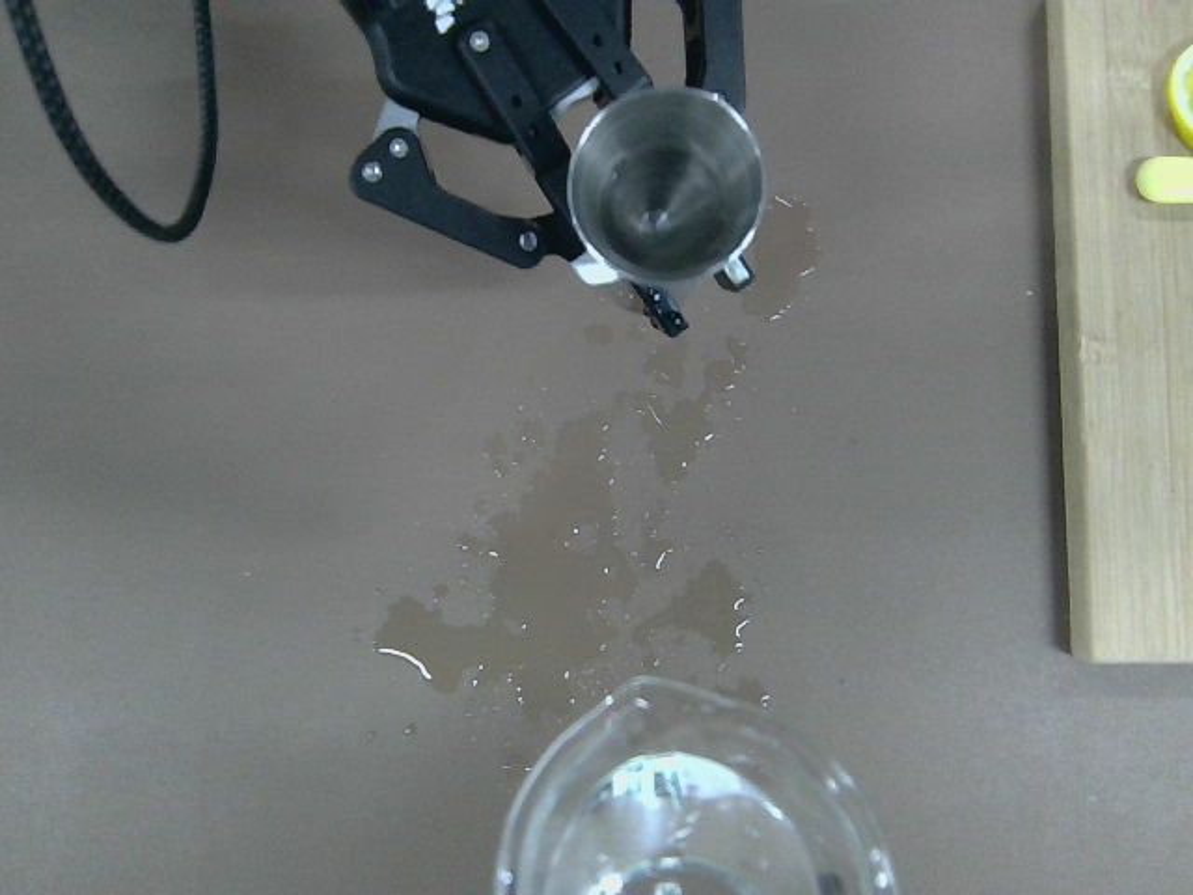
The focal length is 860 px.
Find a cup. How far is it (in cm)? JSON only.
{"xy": [664, 176], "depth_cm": 22.8}
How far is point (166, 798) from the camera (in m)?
0.406
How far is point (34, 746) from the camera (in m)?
0.409
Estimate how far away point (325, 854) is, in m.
0.403
